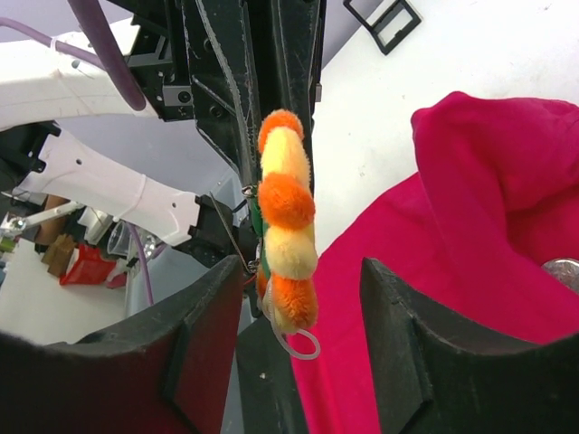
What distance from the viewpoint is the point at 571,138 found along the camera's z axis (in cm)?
29.6

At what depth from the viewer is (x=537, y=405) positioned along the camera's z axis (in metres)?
0.040

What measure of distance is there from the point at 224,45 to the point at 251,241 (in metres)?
0.452

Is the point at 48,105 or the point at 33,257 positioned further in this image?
the point at 33,257

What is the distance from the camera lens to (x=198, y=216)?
542 mm

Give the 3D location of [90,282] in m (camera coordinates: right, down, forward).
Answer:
(-1.301, 0.431, 2.631)

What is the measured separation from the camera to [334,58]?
2.287 ft

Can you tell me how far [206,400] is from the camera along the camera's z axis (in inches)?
3.66

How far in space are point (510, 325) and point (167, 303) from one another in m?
0.270

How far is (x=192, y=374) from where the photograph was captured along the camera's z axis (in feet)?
0.268

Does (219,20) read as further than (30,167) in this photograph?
No

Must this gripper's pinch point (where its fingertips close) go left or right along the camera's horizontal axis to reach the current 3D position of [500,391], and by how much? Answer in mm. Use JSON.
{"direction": "right", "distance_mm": 22}

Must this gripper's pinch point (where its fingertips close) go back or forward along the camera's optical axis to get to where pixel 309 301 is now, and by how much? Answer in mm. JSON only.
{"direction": "back", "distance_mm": 42}

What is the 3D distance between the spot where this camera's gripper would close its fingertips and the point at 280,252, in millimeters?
51

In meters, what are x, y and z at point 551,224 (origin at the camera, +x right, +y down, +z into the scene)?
(0.221, 0.007, 0.317)

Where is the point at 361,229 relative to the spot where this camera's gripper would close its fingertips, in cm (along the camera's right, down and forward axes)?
(8.7, -0.3, 34.4)

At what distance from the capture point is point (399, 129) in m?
0.510

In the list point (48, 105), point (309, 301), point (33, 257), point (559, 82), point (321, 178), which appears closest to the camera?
point (309, 301)

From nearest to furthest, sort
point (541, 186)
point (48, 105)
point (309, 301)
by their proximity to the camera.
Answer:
point (309, 301) → point (541, 186) → point (48, 105)

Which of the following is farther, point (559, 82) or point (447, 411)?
point (559, 82)

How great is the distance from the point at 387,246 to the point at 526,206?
0.544 feet

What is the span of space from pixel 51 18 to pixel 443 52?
0.575 metres

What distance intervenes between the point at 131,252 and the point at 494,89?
3.216ft

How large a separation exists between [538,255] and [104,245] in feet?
4.739

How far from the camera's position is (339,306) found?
47.6 centimetres

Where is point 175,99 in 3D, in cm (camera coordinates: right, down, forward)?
(-5.6, -5.8, 19.7)

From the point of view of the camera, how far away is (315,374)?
0.458 metres
